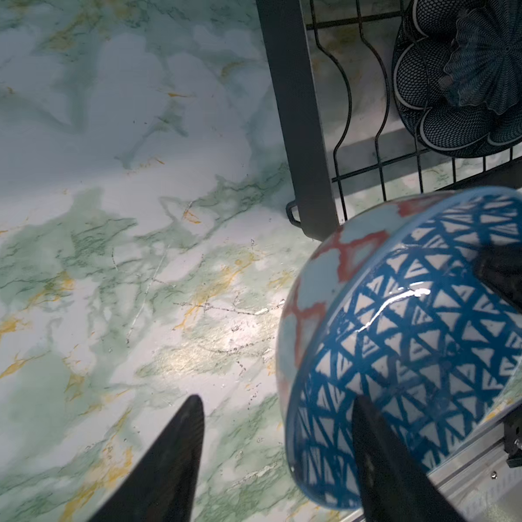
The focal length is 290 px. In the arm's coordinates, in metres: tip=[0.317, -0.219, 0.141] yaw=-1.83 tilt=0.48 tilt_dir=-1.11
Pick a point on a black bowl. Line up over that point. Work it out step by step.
Black bowl: pixel (483, 77)
Spot straight below the gripper: (272, 411)
Offset right in the picture ≈ 0.187 m
Offset up in the picture ≈ 0.142 m
Picture right, in the arm's axes = (cos(yaw), sin(yaw)) = (cos(-1.83), sin(-1.83)) = (-0.256, -0.967)
Picture up, in the arm's axes = (-sin(yaw), cos(yaw)) = (0.967, -0.256)
Move = offset right × picture right + offset up × picture up = 0.187 × (-0.256, -0.967) + 0.142 × (0.967, -0.256) = (0.089, -0.217) m
Target = tip + move = (0.317, -0.219) + (0.089, -0.217) = (0.406, -0.436) m
Distance to move = √(0.089² + (-0.217)²) = 0.235 m
Lined up before moving (within 0.02 m)? 0.235 ≥ 0.02, so no
